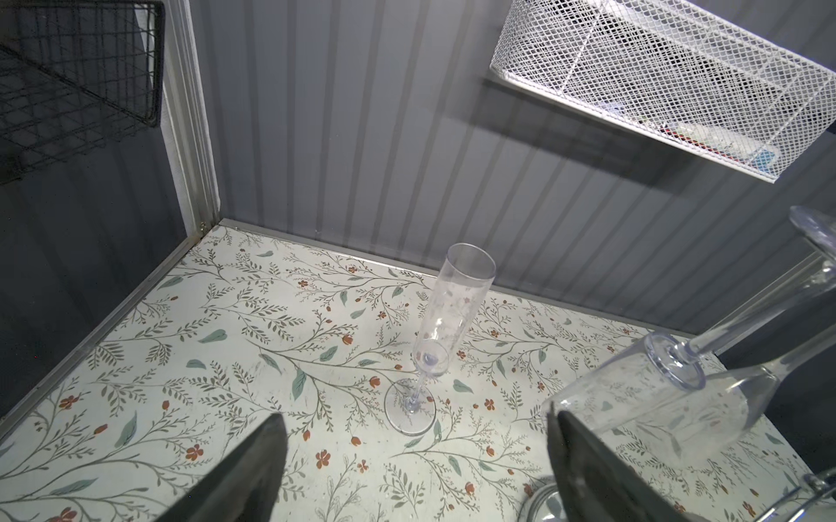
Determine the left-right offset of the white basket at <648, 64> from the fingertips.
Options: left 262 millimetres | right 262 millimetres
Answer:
right 262 millimetres
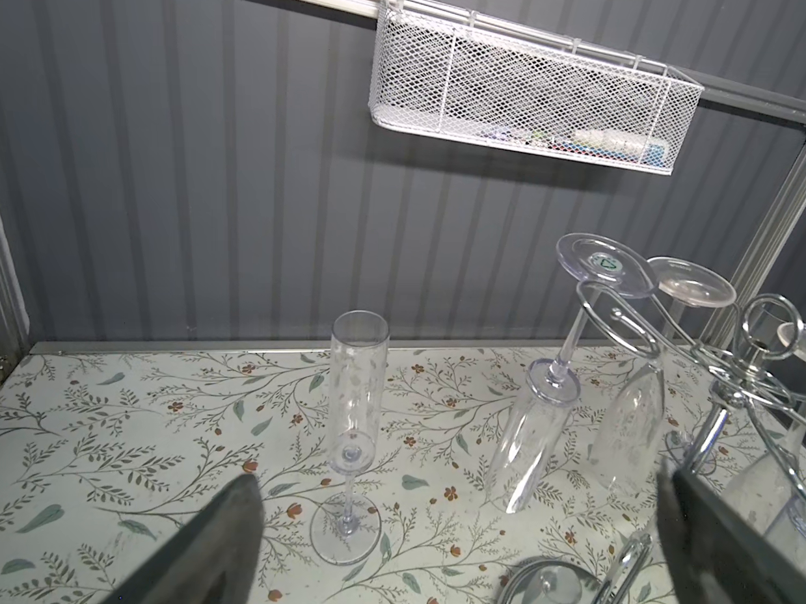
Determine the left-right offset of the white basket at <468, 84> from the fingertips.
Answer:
Right 13 millimetres.
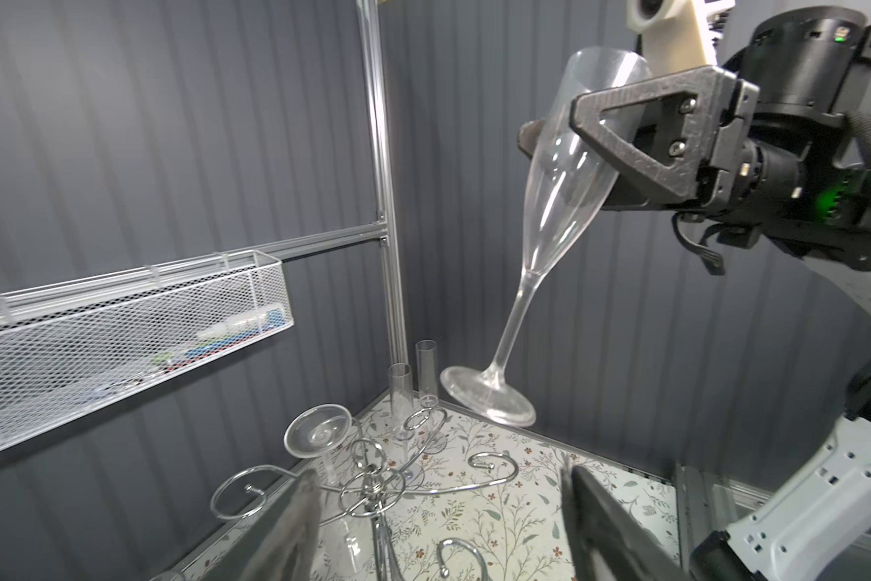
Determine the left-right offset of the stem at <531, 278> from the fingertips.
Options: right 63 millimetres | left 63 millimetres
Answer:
right 63 millimetres
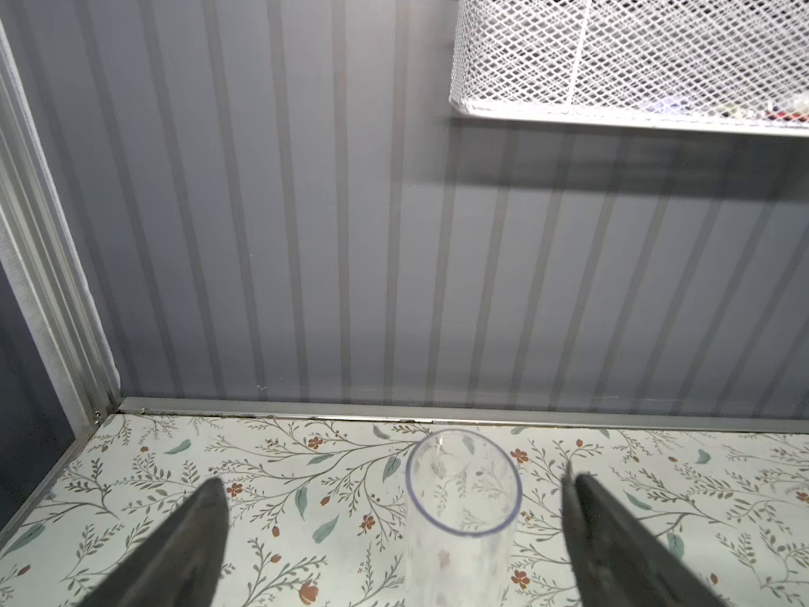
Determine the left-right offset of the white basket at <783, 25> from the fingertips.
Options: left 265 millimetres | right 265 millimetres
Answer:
right 265 millimetres
